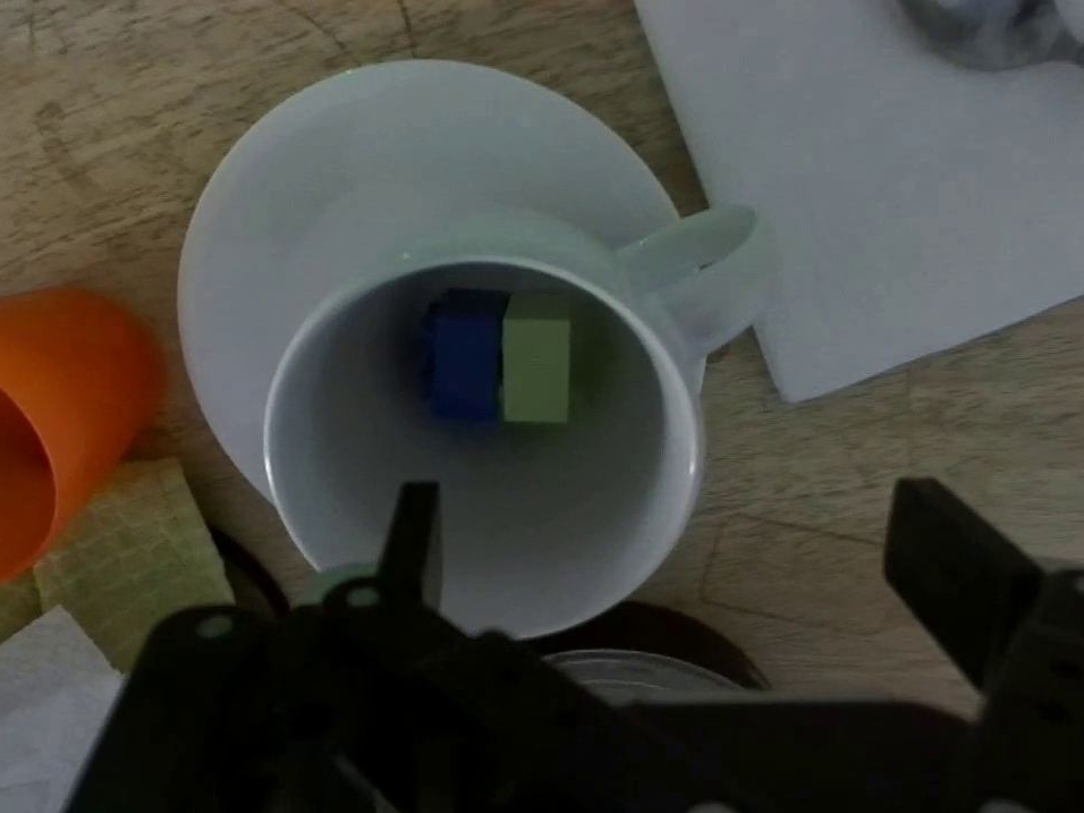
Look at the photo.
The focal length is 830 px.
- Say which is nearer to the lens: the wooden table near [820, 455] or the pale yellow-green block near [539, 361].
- the pale yellow-green block
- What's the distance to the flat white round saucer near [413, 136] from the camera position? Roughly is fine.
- 25 cm
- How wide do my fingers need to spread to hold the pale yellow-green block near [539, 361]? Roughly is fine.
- 2 cm
